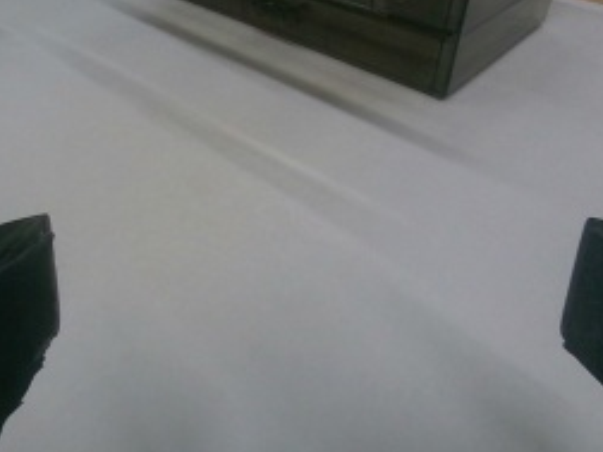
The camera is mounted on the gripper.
(1) how far away is the spot at pixel (250, 383) from the spot at pixel (472, 65)
I need it in centimeters.
Solution: 21.6
(2) Which has the lower depth value, the spot at pixel (250, 383) or the spot at pixel (58, 3)?
Solution: spot at pixel (250, 383)
(3) Please compute the straight-line distance between the spot at pixel (139, 34) and the spot at pixel (218, 34). I need it in centimeters.
Solution: 5.3
(4) is the spot at pixel (218, 34) more distant from the lens than the spot at pixel (472, 65)
(Y/N)
Solution: Y.
(5) Now find how far the spot at pixel (431, 338) is from the spot at pixel (180, 424). I need it in centimeters.
Solution: 8.4
